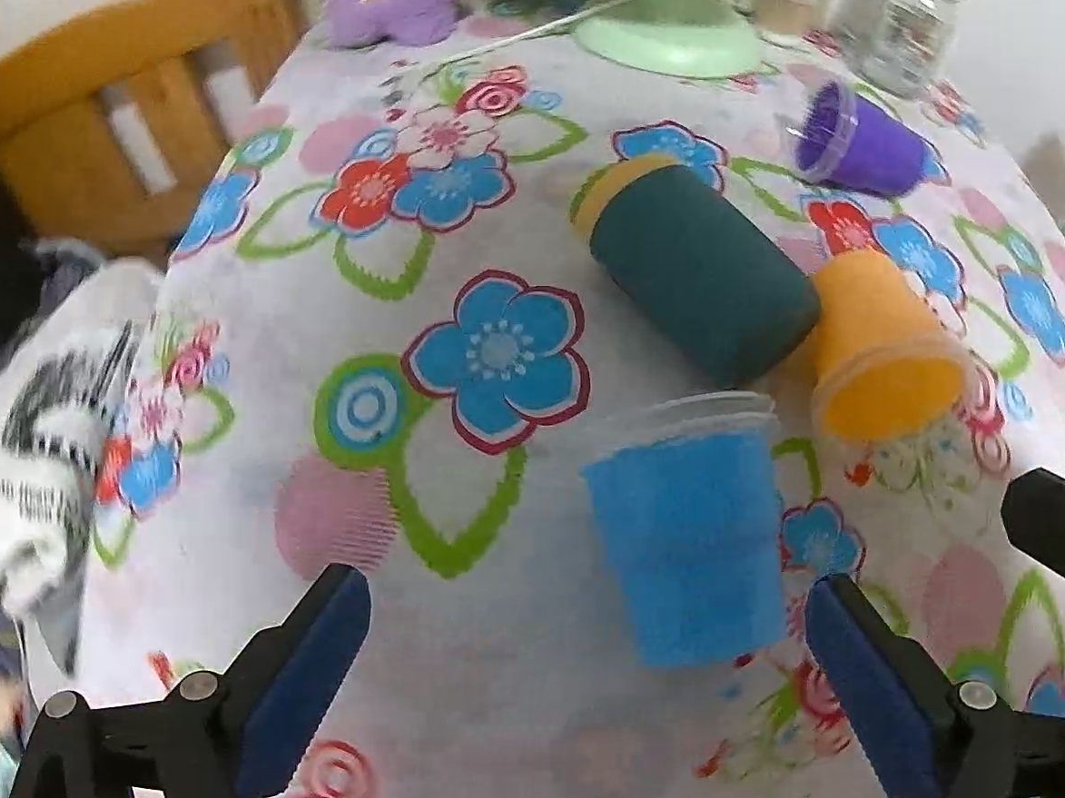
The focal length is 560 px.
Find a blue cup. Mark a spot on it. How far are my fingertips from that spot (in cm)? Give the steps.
Where the fingertips would meet: pixel (582, 558), depth ≈ 13.1 cm
Blue cup: pixel (681, 487), depth ≈ 16.2 cm
Forward = object depth − fingertip depth = 16.2 − 13.1 = 3.1 cm
Right of the fingertips ≈ 2.9 cm
Down from the fingertips ≈ -1.3 cm
Straight-line distance = √(forward² + right² + down²) = √(3.1² + 2.9² + (-1.3)²) = 4.4 cm
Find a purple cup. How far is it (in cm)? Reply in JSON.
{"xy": [852, 142], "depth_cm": 28.2}
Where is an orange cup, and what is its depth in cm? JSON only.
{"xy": [888, 368], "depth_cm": 20.1}
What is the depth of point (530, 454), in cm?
23.5
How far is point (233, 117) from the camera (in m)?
0.510
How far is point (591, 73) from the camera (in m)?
0.380
